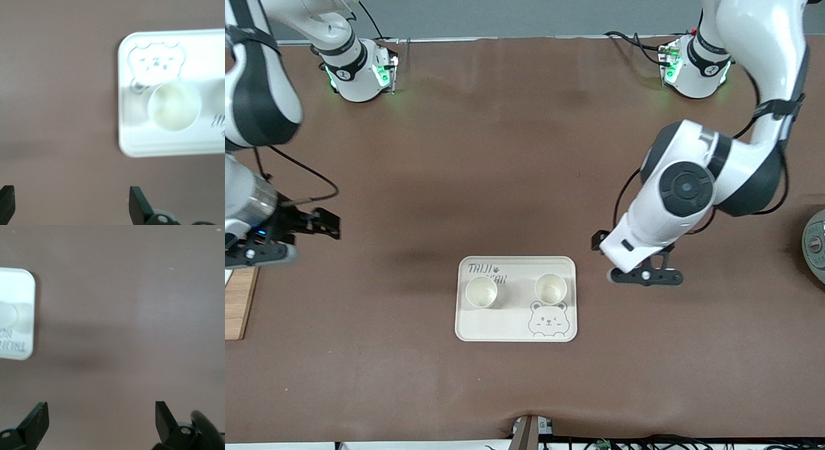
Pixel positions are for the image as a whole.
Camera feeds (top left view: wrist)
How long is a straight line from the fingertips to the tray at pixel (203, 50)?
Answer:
~34.5 cm
